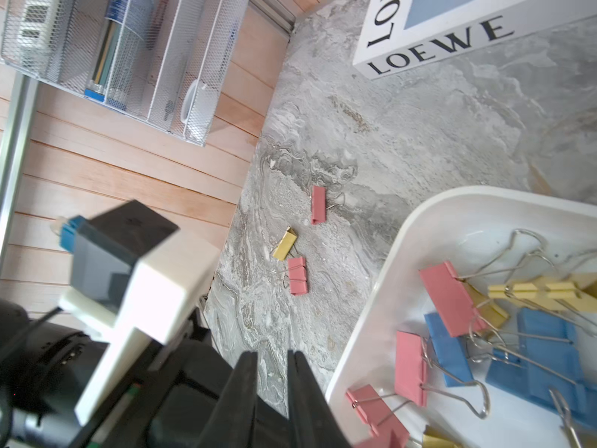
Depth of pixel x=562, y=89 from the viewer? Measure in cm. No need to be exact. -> The depth is 22 centimeters.
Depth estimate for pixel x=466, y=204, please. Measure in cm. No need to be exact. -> 21 centimeters or so.
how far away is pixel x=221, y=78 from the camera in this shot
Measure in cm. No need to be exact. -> 47 centimeters from the camera.
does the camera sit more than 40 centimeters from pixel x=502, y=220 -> no
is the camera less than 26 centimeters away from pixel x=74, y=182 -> no
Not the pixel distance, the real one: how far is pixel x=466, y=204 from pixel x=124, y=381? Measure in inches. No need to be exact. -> I get 10 inches.
